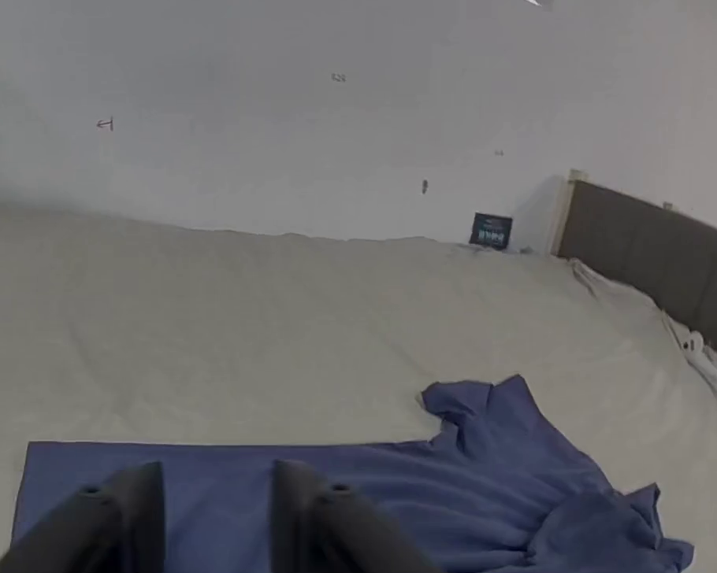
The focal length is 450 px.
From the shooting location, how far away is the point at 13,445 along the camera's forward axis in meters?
0.317

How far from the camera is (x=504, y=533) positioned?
382mm

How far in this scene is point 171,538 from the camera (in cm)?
30.0

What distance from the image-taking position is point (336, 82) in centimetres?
121.4

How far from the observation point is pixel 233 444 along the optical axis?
1.410 ft

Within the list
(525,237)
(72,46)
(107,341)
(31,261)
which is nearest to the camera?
(107,341)

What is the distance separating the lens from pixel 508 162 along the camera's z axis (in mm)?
1522

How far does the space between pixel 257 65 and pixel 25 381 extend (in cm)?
102.9

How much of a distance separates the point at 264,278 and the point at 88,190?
644mm

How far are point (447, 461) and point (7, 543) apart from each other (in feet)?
1.442

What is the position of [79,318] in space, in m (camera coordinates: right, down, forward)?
(-0.397, 0.050, 0.553)

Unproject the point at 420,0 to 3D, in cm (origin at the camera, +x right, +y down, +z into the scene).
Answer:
(24.7, -85.8, 120.8)

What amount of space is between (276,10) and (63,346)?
41.50 inches

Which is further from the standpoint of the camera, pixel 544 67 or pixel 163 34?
pixel 544 67

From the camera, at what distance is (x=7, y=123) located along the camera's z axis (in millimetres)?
907

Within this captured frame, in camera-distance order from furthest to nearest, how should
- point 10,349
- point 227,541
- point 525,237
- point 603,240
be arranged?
point 525,237 → point 603,240 → point 10,349 → point 227,541

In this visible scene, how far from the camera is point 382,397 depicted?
1.903ft

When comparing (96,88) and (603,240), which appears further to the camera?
(603,240)

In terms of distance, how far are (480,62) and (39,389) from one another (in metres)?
1.491

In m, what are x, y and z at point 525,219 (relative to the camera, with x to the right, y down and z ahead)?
(0.639, -0.237, 1.635)

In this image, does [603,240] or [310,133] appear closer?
[310,133]

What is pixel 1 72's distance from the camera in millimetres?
847

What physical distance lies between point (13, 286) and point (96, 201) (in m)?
0.593
